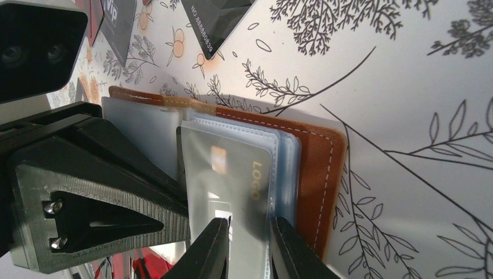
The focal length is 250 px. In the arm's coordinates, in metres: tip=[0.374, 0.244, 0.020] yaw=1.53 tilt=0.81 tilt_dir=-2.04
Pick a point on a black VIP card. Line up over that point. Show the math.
Black VIP card: pixel (216, 15)
Going straight down, the gripper lands at: (261, 225)
Error right in the picture ≈ -0.031 m
Error up in the picture ≈ 0.088 m
Picture right, in the arm's axes = (cos(yaw), sin(yaw)) = (cos(1.53), sin(1.53)) = (0.041, 0.999)
Picture up, in the arm's axes = (-sin(yaw), cos(yaw)) = (-0.999, 0.041)
Move = error right × picture right + error up × picture up = -0.031 × (0.041, 0.999) + 0.088 × (-0.999, 0.041) = (-0.089, -0.027) m
New position = tip + move = (0.374, 0.244) + (-0.089, -0.027) = (0.285, 0.217) m
Length of the move = √((-0.089)² + (-0.027)²) = 0.093 m
Lined up before the move (within 0.02 m)? 0.093 ≥ 0.02, so no
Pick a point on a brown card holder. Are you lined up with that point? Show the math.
Brown card holder: pixel (324, 143)
Going straight down, the gripper lands at: (261, 225)
Error right in the picture ≈ 0.023 m
Error up in the picture ≈ 0.034 m
Picture right, in the arm's axes = (cos(yaw), sin(yaw)) = (cos(1.53), sin(1.53)) = (0.041, 0.999)
Picture up, in the arm's axes = (-sin(yaw), cos(yaw)) = (-0.999, 0.041)
Move = error right × picture right + error up × picture up = 0.023 × (0.041, 0.999) + 0.034 × (-0.999, 0.041) = (-0.033, 0.024) m
New position = tip + move = (0.374, 0.244) + (-0.033, 0.024) = (0.341, 0.268) m
Length of the move = √((-0.033)² + 0.024²) = 0.041 m
Lined up (within 0.02 m)? 0.041 ≥ 0.02, so no
